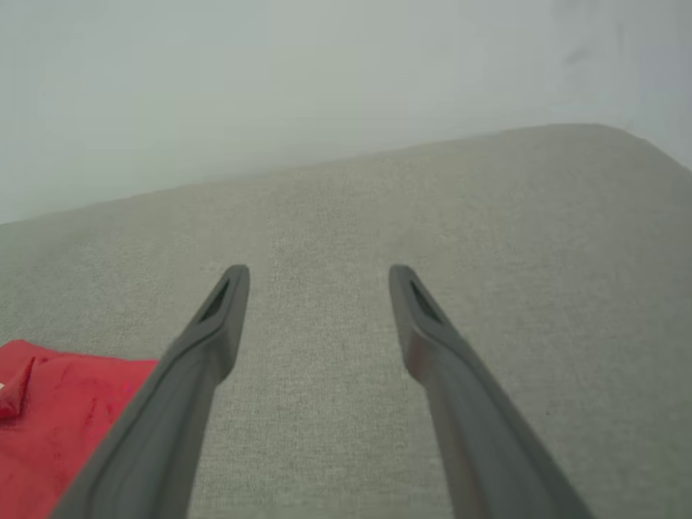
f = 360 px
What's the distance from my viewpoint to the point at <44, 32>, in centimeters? 49.2cm
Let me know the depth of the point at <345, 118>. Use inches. 23.8in
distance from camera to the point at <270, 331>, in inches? 10.6in
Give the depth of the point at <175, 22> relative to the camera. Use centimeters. 49.5cm
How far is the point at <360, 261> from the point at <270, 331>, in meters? 0.098m
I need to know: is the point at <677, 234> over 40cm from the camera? No
